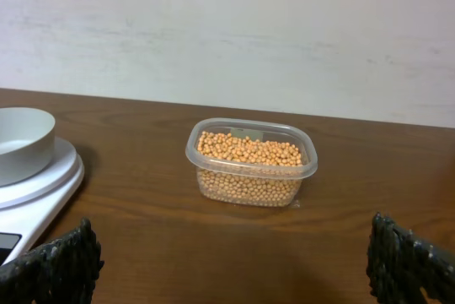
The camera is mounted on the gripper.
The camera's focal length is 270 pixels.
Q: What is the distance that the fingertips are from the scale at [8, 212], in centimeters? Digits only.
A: 29
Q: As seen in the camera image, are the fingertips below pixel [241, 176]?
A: yes
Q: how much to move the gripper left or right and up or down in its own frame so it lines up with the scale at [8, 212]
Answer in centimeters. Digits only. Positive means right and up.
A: -23, -10
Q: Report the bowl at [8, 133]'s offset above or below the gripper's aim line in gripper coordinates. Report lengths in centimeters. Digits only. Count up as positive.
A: -5
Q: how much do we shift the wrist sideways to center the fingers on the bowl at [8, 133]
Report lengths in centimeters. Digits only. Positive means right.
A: -28
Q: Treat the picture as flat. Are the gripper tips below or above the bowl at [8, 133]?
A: below
